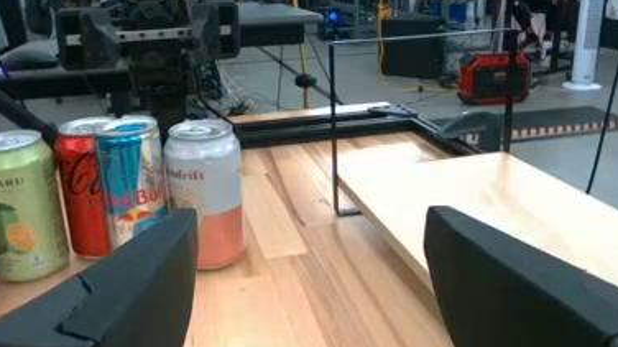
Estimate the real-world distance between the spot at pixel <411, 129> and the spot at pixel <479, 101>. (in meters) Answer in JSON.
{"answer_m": 3.218}
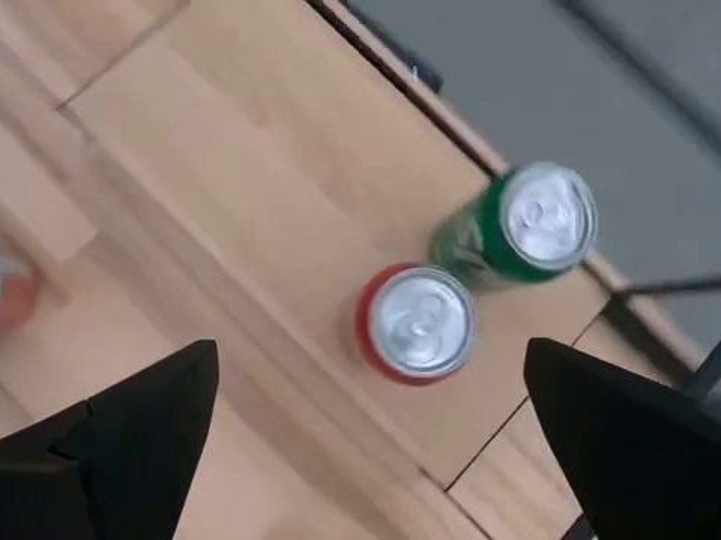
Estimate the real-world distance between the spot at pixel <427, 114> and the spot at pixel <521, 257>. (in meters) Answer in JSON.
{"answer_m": 0.190}
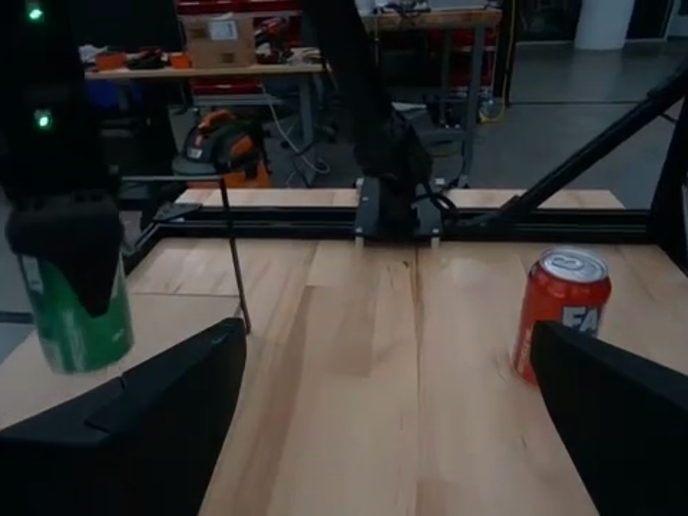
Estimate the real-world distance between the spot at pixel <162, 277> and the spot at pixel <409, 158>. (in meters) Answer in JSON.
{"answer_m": 0.366}
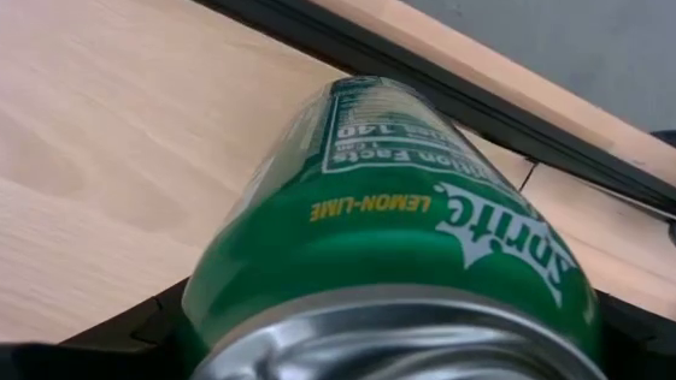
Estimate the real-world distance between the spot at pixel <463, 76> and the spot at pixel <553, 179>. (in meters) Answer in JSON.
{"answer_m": 0.089}
